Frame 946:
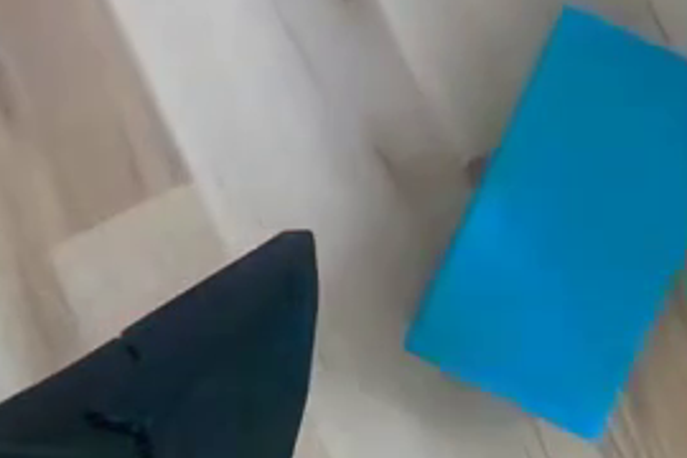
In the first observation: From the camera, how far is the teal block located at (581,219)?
133 mm
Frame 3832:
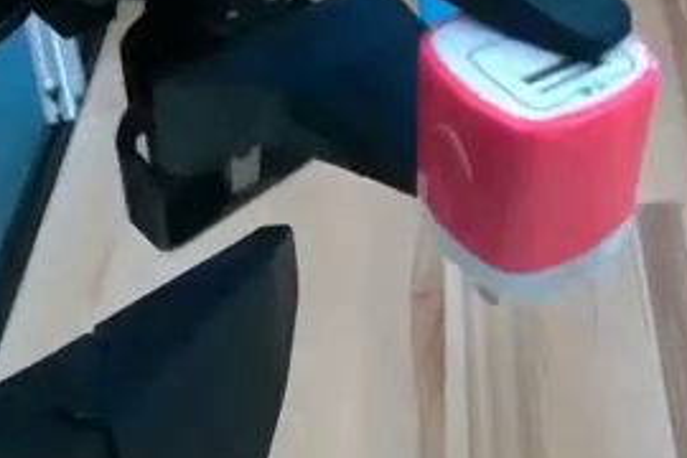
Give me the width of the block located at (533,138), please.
33 mm
